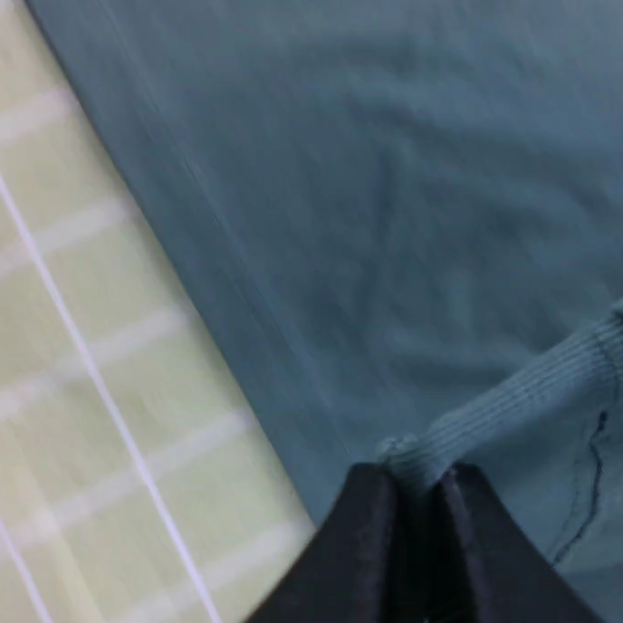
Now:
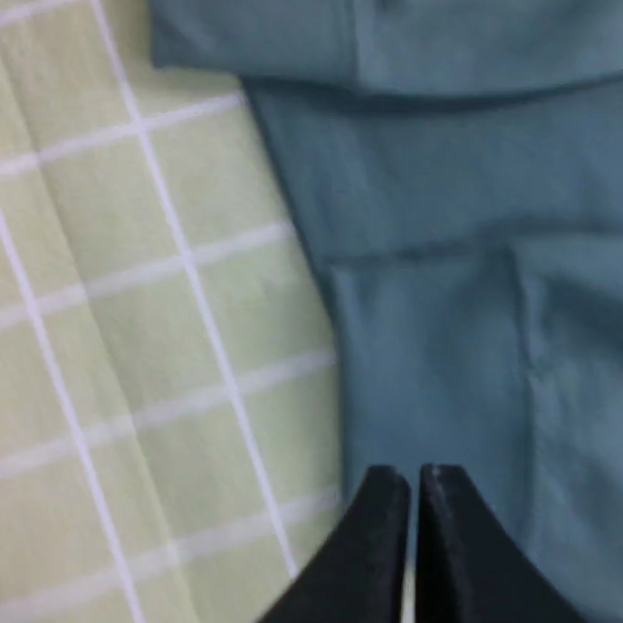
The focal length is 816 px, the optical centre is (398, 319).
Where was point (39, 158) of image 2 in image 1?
out of view
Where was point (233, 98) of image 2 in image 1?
out of view
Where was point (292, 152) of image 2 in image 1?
out of view
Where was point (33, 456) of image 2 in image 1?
out of view
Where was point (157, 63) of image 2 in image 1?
out of view
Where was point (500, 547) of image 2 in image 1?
on the gripper
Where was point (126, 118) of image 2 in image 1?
out of view
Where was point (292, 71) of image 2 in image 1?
out of view
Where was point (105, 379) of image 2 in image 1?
out of view
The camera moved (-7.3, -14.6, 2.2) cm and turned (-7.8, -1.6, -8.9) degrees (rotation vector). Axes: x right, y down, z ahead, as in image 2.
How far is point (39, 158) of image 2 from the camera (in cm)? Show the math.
Match in image 1: out of view, so can't triangulate
Depth by eye ≈ 23.4 cm
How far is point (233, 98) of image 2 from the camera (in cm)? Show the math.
Match in image 1: out of view, so can't triangulate
Depth by eye ≈ 23.6 cm
